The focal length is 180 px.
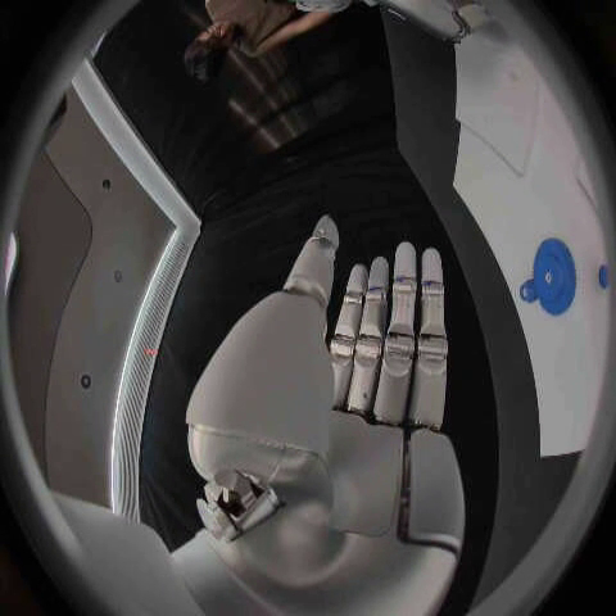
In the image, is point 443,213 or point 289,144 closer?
point 443,213

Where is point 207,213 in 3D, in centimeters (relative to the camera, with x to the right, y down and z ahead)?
(-103.6, -76.1, 147.4)

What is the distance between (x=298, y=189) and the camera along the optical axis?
40.92 inches

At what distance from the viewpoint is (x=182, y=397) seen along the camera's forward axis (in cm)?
84.9

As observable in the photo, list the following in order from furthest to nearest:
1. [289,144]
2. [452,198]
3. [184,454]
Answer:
[289,144] → [184,454] → [452,198]

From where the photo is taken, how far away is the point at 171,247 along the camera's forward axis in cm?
127.1

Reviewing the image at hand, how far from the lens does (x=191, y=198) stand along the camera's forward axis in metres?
1.368

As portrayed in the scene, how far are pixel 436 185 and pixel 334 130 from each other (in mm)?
938

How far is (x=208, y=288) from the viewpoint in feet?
3.530

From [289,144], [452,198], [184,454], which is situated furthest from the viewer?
[289,144]

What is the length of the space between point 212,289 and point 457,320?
1.295 meters

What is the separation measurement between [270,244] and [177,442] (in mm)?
1128

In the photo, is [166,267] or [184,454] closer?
[184,454]

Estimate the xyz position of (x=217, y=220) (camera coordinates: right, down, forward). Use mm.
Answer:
(-850, -646, 1385)

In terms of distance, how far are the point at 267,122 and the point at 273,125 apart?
4.6cm

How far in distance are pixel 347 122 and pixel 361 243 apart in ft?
2.375

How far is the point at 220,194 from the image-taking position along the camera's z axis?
4.396 ft

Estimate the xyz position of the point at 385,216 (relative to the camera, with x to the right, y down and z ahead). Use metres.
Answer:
(0.349, -0.343, 0.723)

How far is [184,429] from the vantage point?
766 millimetres

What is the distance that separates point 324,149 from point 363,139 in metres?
0.274

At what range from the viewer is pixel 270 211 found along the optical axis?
1.076m

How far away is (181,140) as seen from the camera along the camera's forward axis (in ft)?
3.010

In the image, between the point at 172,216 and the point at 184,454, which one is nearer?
the point at 184,454
